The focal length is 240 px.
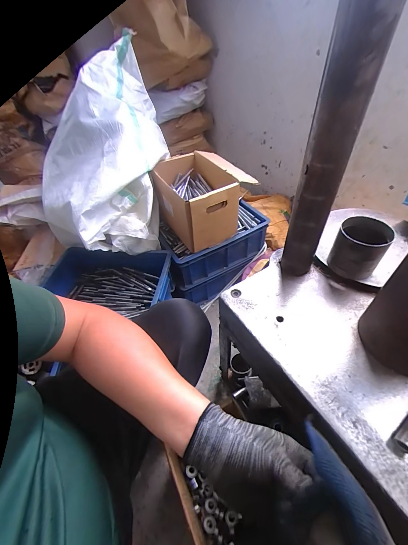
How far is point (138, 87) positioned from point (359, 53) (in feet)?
2.79

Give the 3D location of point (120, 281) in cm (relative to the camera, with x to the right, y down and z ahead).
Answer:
(-29.7, 3.2, 86.9)

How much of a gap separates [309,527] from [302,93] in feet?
4.17

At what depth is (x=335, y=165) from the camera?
1.153 ft

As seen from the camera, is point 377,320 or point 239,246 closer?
point 377,320

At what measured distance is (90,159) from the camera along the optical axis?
0.75m

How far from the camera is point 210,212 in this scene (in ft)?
2.43

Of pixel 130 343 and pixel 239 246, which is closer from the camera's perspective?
pixel 130 343

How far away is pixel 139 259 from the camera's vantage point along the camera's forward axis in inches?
33.98

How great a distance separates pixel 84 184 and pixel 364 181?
37.52 inches

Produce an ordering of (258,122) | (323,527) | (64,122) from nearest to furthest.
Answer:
1. (323,527)
2. (64,122)
3. (258,122)

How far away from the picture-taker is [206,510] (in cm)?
56.9

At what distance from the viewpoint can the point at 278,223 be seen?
107.8 centimetres

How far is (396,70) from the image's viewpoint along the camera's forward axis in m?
0.68

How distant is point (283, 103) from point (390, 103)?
17.22 inches

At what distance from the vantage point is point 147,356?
13.57 inches

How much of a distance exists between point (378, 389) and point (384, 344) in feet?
0.22

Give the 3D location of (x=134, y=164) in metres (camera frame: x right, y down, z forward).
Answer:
(-0.221, -0.345, 0.778)

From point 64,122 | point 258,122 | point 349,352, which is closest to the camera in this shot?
point 349,352

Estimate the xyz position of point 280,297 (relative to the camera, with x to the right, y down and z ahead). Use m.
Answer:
(0.154, 0.050, 0.491)

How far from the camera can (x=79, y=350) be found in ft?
1.11

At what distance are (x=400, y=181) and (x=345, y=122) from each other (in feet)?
2.19

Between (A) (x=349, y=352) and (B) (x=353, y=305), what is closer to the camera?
(A) (x=349, y=352)
